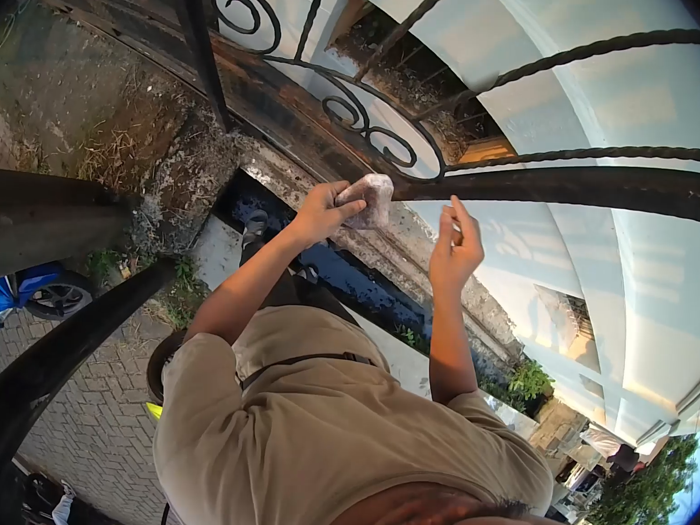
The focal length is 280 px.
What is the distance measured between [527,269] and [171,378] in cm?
118.3

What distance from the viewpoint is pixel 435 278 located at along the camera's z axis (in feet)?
1.238

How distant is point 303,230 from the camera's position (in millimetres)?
381

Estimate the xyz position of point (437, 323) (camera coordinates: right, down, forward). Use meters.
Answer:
(0.135, 0.094, 0.410)

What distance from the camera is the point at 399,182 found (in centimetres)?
63.3

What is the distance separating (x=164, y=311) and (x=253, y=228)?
2.202 feet

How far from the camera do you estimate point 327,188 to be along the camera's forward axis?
1.320ft

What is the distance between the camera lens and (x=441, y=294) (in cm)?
38.4

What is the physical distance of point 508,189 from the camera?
13.57 inches

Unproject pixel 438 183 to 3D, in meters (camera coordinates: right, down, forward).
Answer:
(0.174, -0.153, 0.509)

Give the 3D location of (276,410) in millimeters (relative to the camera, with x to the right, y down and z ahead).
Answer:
(-72, 147, 243)

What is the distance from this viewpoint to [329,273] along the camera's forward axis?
2.025 meters

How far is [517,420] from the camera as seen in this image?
262.7 cm

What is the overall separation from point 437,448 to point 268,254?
1.055ft

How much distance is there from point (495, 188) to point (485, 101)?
0.593ft

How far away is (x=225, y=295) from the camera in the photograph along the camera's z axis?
0.362 meters
